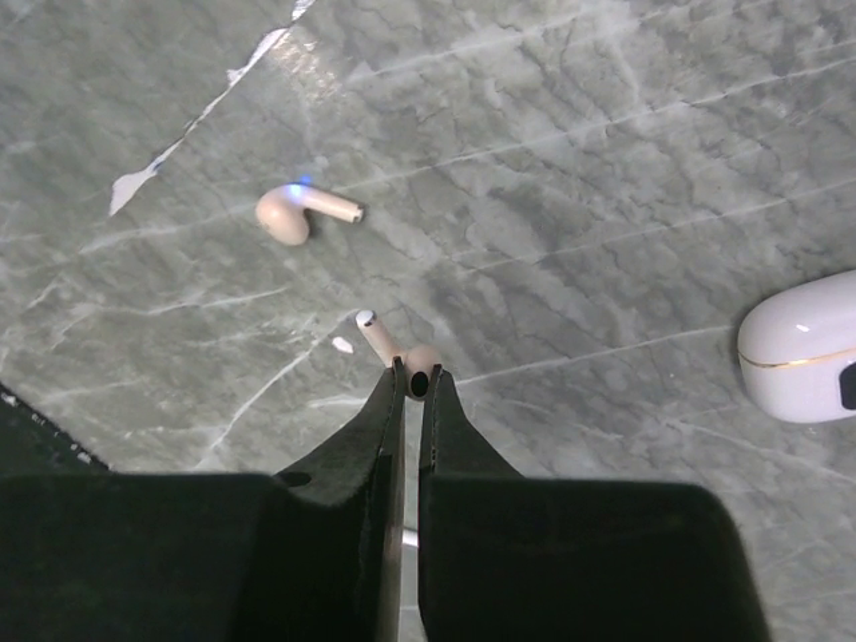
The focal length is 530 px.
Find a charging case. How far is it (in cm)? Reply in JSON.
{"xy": [797, 337], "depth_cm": 14.9}
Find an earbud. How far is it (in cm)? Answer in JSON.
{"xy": [281, 210], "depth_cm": 15.7}
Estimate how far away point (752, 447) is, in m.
0.194
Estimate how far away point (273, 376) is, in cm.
20.1
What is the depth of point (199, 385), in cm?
20.7
